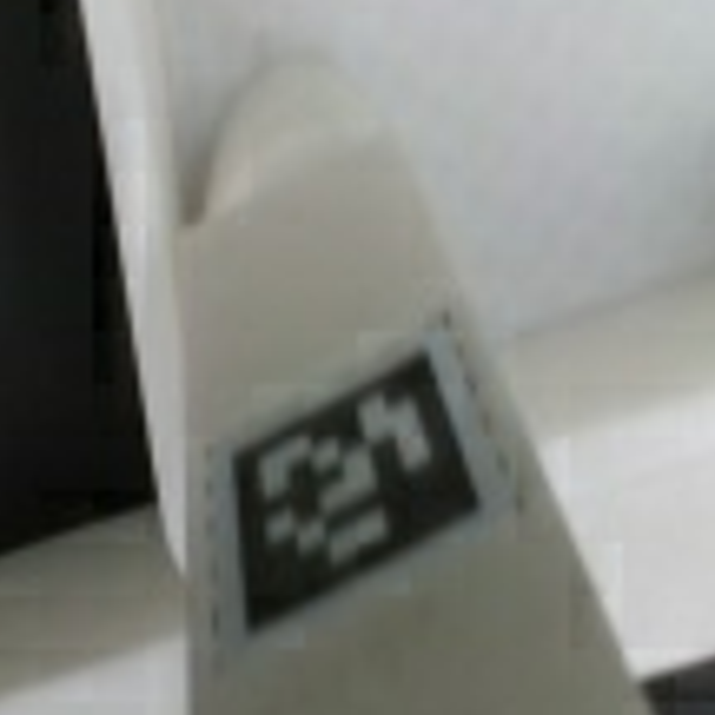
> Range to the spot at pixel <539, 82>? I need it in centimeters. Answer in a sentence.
The range from the camera to the spot at pixel <539, 82> is 17.7 centimeters.
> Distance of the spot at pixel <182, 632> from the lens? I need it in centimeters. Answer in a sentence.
The distance from the camera to the spot at pixel <182, 632> is 16.3 centimeters.
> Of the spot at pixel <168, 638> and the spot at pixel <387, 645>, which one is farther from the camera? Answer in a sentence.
Comparing the spot at pixel <168, 638> and the spot at pixel <387, 645>, the more distant object is the spot at pixel <168, 638>.
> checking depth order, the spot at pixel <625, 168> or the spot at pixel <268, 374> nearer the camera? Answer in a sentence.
Of the spot at pixel <268, 374> and the spot at pixel <625, 168>, the one nearer the lens is the spot at pixel <268, 374>.
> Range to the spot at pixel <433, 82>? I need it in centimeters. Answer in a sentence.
Looking through the camera, the spot at pixel <433, 82> is about 17.5 centimeters away.
